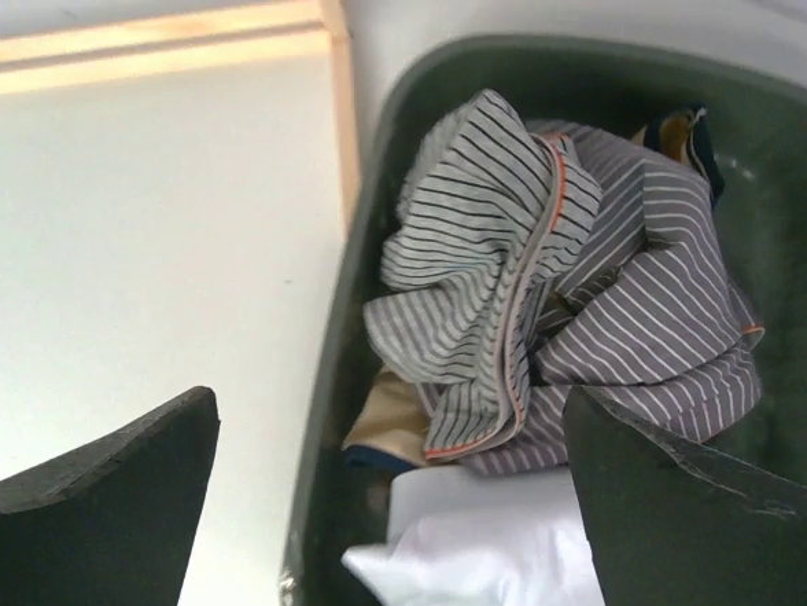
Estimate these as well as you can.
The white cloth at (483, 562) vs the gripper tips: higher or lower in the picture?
lower

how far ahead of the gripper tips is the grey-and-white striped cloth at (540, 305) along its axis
0.104 meters

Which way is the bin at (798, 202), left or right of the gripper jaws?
right

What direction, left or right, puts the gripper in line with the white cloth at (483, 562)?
right

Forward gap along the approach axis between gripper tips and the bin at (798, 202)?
0.177 meters

